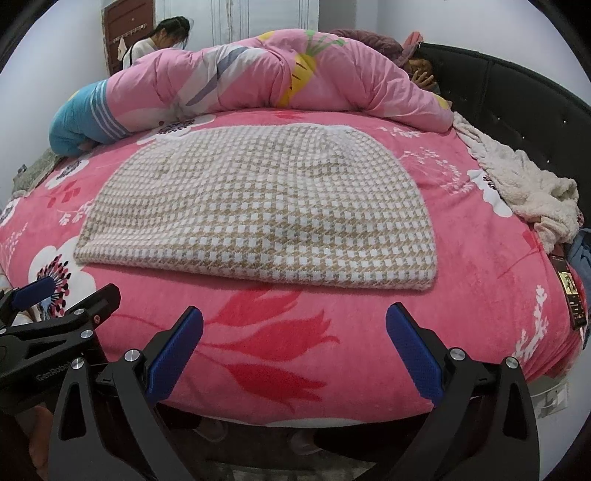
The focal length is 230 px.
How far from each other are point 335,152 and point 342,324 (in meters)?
0.214

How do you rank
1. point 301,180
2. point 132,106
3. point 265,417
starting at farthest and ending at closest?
1. point 132,106
2. point 301,180
3. point 265,417

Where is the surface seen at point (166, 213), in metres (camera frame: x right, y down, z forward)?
(-0.150, -0.032, 0.233)

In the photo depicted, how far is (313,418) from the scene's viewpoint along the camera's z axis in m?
0.158

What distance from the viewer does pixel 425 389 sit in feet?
0.205

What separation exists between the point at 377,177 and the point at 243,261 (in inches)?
7.67

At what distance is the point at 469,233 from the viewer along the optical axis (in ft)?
0.828

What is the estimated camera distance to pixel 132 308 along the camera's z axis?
0.178m

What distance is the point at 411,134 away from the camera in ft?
1.642

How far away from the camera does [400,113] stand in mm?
540

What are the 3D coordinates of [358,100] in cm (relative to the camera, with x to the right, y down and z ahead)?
(19.1, -42.6, 57.9)

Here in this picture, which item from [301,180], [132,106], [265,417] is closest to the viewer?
[265,417]

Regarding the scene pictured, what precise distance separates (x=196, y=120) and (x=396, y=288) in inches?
26.68

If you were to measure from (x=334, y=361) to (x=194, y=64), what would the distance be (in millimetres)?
729

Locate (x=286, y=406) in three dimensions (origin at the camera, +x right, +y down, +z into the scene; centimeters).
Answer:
(-0.7, 14.0, 15.6)

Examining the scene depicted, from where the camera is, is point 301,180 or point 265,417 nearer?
point 265,417

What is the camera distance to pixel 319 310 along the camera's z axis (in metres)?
0.188

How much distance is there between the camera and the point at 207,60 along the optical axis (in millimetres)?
465

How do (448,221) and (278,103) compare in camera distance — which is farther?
(278,103)

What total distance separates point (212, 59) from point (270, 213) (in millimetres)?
600

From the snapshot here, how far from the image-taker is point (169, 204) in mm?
235

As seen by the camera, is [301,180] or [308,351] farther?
[301,180]

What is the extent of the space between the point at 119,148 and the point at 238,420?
743mm
